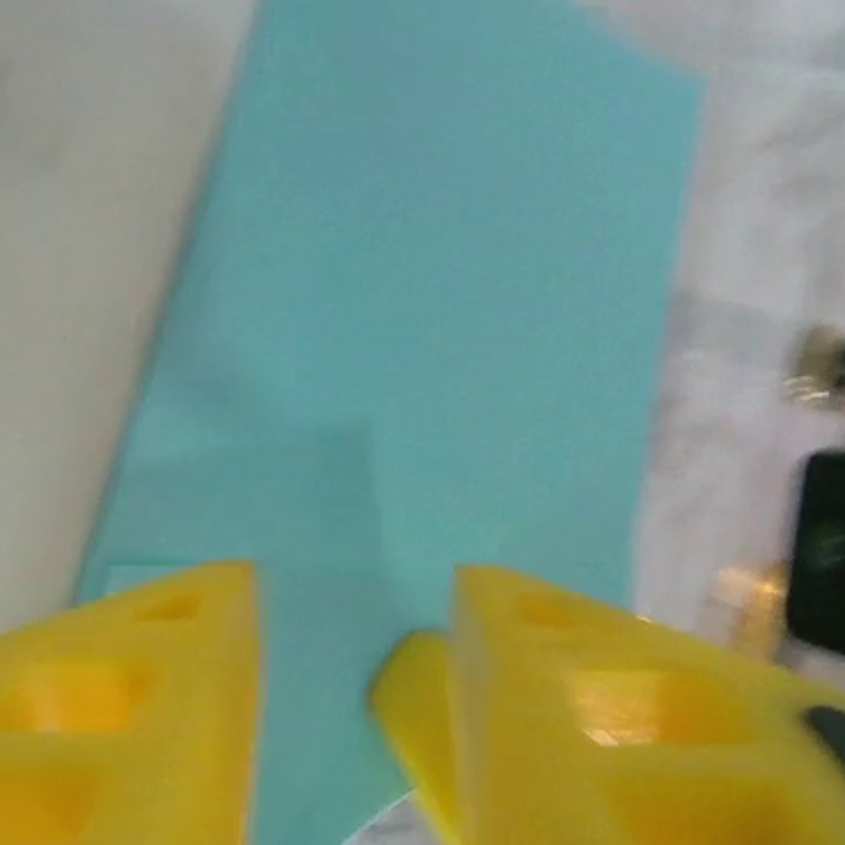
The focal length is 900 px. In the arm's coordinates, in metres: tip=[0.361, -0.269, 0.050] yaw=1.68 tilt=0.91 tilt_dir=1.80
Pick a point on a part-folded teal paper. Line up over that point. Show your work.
Part-folded teal paper: pixel (400, 386)
Spot straight below the gripper: (115, 475)
Gap right in the image ≈ 0.048 m
Gap up in the image ≈ -0.003 m
Image right, in the arm's axes = (cos(yaw), sin(yaw)) = (cos(1.68), sin(1.68)) = (-0.109, 0.994)
Image up, in the arm's axes = (-sin(yaw), cos(yaw)) = (-0.994, -0.109)
Move = gap right × image right + gap up × image up = 0.048 × (-0.109, 0.994) + (-0.003) × (-0.994, -0.109) = (-0.002, 0.048) m
Target = tip + move = (0.361, -0.269) + (-0.002, 0.048) = (0.359, -0.221) m
Distance to move = √((-0.002)² + 0.048²) = 0.048 m
Lined up before the move (within 0.02 m)? 0.048 ≥ 0.02, so no
